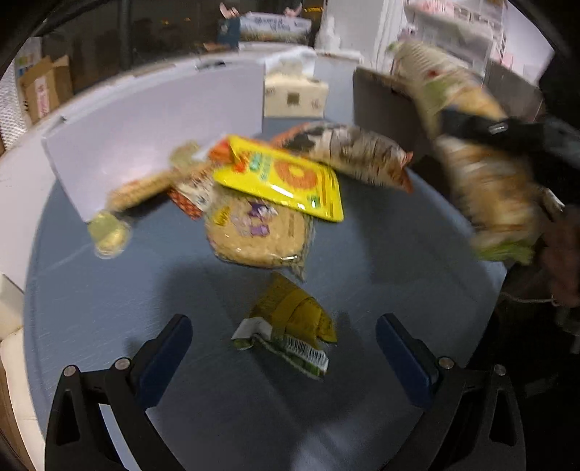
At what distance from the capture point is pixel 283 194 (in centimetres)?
19.1

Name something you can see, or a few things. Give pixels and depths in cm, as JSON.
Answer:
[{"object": "white box", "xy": [145, 123], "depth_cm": 17.2}, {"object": "round cracker pack", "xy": [254, 232], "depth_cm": 16.7}, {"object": "striped chip bag", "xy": [348, 152], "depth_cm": 21.6}, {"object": "jelly cup", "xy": [109, 234], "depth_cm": 16.2}, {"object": "tissue box", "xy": [294, 94], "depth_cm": 32.8}, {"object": "small olive-green packet", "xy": [290, 326], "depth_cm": 12.2}]

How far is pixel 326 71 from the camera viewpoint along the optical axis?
0.467 metres

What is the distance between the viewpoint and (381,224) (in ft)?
0.718

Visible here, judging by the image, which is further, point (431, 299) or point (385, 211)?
point (385, 211)

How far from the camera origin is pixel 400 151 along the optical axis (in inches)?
7.99

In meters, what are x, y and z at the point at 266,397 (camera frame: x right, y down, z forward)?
(-0.012, 0.092, 0.118)

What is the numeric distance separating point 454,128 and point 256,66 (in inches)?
9.96

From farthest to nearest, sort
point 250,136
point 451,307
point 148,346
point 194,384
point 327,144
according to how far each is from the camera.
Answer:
point 250,136 > point 327,144 > point 451,307 > point 194,384 > point 148,346

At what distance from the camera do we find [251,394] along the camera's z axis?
0.119 meters

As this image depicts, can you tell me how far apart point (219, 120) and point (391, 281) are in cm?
27.1

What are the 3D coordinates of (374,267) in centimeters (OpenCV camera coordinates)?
(7.7, 1.5, 18.5)

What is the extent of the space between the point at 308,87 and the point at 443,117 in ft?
1.043

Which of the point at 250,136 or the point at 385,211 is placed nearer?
the point at 385,211

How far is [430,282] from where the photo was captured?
180mm

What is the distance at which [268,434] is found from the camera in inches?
4.05

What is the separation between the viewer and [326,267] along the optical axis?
18.1cm

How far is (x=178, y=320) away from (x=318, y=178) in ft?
0.608
